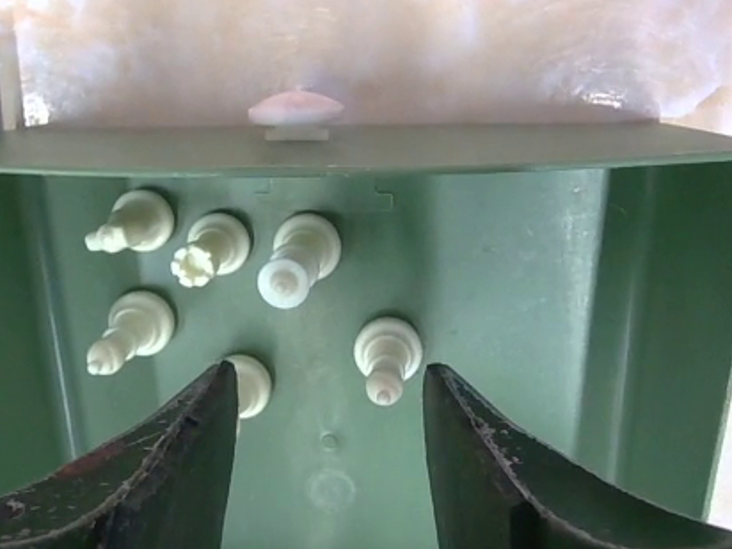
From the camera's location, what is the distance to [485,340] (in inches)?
8.01

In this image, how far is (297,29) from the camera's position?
18.5 centimetres

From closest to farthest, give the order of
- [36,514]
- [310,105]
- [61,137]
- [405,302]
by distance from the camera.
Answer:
[36,514] → [310,105] → [61,137] → [405,302]

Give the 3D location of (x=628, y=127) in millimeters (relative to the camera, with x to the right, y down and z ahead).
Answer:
(65, -37, 174)

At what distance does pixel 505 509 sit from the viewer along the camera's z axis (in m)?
0.077

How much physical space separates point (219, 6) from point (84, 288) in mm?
92

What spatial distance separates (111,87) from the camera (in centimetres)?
19.3

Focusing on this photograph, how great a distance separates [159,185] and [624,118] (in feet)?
0.422

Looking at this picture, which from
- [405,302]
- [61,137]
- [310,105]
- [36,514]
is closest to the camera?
[36,514]

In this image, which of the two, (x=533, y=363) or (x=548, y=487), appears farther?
(x=533, y=363)

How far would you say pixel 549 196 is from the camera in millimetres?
190

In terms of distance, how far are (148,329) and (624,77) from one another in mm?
147

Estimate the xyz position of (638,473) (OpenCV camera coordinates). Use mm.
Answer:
(76, 56, 194)

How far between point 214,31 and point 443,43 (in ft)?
0.201

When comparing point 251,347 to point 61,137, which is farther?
point 251,347

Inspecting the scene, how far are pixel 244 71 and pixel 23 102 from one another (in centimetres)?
6.5

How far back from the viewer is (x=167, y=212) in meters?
0.196

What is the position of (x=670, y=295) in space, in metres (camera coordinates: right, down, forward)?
(0.076, 0.005, 0.174)

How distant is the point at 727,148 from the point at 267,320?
130mm

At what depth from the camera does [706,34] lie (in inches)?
6.96

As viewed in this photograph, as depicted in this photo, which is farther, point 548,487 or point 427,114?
point 427,114

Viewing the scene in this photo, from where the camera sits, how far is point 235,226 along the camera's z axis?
0.636 feet

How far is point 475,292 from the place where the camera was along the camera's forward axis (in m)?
0.200
